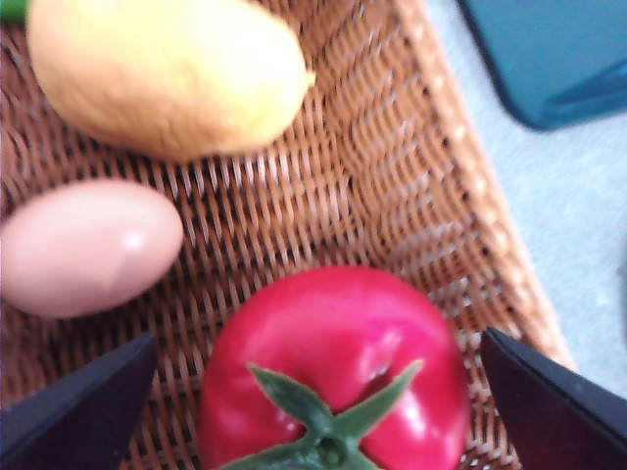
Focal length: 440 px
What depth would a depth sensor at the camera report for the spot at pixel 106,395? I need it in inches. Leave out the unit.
3.9

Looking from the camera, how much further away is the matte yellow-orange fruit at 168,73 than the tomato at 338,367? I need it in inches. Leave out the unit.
1.3

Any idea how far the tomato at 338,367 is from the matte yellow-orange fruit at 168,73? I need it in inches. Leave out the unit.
4.1

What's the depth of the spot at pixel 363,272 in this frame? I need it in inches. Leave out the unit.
5.1

